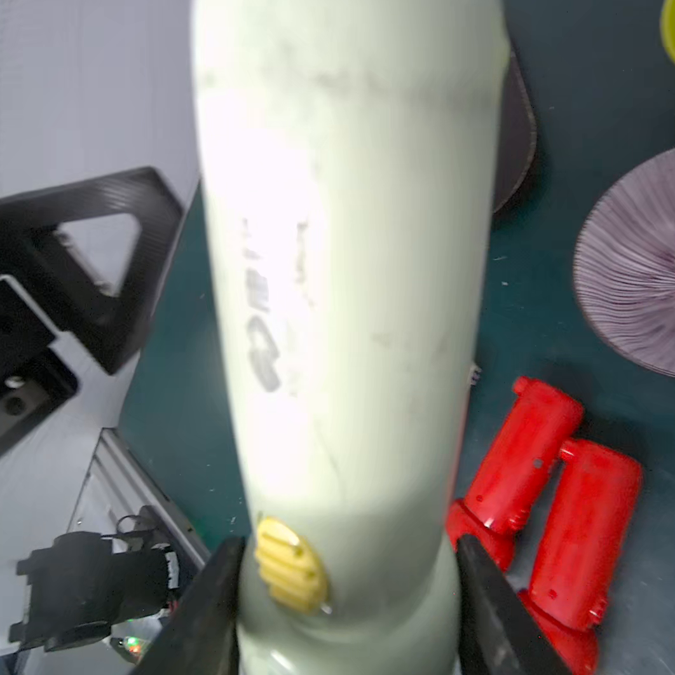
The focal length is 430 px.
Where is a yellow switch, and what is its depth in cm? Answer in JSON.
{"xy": [291, 572], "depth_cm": 7.0}
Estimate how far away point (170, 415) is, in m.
0.578
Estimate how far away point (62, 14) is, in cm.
56.5
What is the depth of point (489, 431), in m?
0.303
